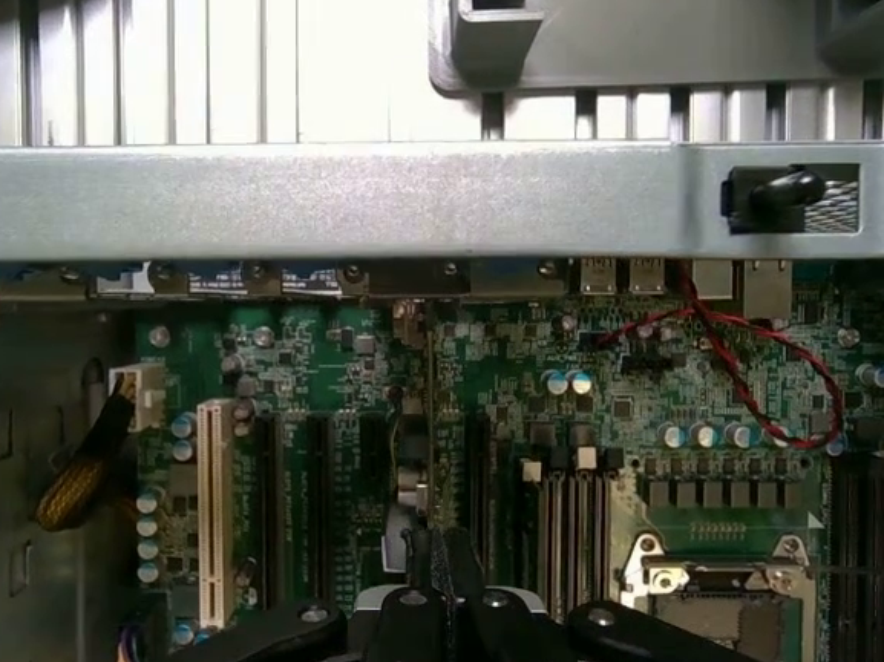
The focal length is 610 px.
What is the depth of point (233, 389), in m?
0.241
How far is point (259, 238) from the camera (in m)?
0.087
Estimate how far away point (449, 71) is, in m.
0.247
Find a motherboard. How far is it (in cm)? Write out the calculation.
Position in the image: (610, 472)
Edges: (140, 480), (832, 480)
Size in pixels = 832 - 140 = 692 px
Actual size: about 27.5 cm
Distance = focal length * actual size / size in pixels = 610 * 27.5 / 692 = 24.2 cm
